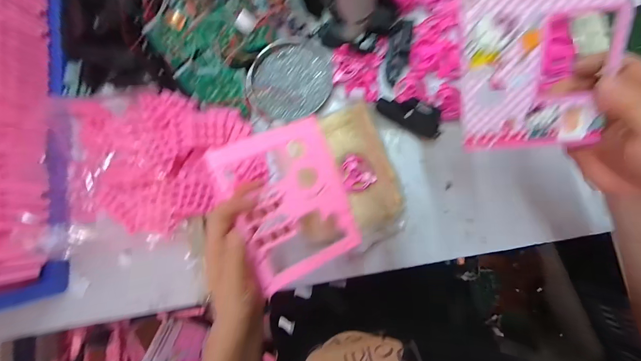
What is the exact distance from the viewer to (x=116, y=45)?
17.99 inches

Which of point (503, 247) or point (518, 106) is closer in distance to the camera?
point (518, 106)

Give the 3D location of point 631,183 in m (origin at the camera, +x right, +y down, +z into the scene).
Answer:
(0.258, 0.003, 0.229)

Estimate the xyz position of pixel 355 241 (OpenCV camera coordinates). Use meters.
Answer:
(0.042, 0.073, 0.330)

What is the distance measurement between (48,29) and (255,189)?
550mm

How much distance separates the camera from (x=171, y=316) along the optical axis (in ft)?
2.20

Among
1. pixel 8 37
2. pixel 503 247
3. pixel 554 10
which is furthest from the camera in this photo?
pixel 8 37

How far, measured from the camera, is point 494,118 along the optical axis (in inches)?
8.77

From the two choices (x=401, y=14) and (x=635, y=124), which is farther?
(x=401, y=14)

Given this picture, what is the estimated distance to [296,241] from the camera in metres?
0.43

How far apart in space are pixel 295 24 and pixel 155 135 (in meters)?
0.28

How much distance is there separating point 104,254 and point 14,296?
0.407ft

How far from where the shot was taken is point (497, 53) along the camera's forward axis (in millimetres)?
208

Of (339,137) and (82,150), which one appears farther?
(82,150)

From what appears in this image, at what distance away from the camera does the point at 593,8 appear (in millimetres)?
194

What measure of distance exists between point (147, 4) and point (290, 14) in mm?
218

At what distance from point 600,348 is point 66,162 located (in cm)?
131.9

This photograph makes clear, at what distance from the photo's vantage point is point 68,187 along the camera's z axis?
0.47 metres

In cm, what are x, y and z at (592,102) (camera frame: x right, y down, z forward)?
(21.1, -6.0, 21.4)

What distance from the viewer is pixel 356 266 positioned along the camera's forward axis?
1.382 feet

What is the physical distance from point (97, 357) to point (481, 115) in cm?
103.2

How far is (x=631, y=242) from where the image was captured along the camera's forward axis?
25.9 cm

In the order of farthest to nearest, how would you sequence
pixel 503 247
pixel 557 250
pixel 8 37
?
pixel 557 250 → pixel 8 37 → pixel 503 247
